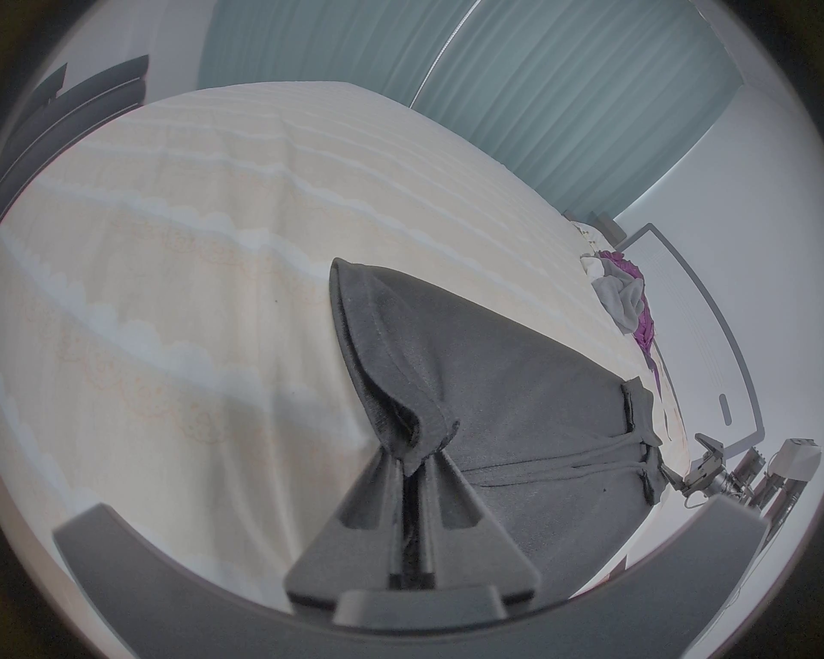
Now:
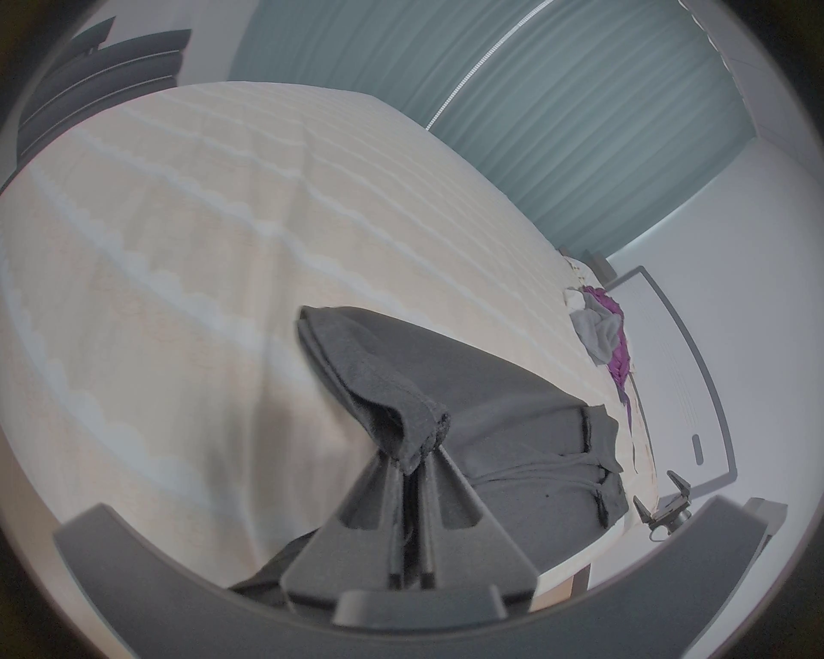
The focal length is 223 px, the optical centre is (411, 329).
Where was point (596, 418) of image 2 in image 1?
[635, 394]
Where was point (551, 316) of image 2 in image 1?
[577, 289]
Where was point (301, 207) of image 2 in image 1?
[292, 205]
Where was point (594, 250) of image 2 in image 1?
[600, 211]
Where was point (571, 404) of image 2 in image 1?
[610, 382]
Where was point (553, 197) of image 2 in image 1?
[551, 161]
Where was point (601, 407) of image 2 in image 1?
[637, 380]
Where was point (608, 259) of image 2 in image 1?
[615, 219]
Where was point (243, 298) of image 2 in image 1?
[236, 338]
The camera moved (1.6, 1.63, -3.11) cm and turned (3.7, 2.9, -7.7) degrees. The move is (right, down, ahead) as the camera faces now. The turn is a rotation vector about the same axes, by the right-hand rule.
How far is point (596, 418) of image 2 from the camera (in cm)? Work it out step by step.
Same point in image 1: (635, 394)
Lens distortion: too large to triangulate
Depth by eye ≈ 29.3 cm
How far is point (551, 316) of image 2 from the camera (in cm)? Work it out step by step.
Same point in image 1: (577, 289)
Lens distortion: too large to triangulate
Depth by eye ≈ 41.2 cm
